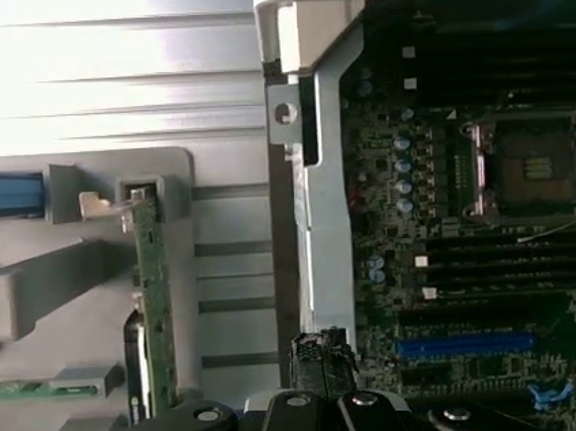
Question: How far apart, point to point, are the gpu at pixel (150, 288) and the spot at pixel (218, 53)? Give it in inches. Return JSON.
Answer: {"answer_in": 6.6}

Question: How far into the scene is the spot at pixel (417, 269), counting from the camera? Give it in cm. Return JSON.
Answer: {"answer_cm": 35.7}

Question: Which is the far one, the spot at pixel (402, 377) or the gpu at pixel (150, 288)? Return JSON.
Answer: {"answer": "spot at pixel (402, 377)"}

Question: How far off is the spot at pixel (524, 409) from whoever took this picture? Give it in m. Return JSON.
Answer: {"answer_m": 0.369}

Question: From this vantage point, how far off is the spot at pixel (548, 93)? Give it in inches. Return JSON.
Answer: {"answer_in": 13.9}

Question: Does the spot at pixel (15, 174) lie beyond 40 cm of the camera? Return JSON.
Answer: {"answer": false}

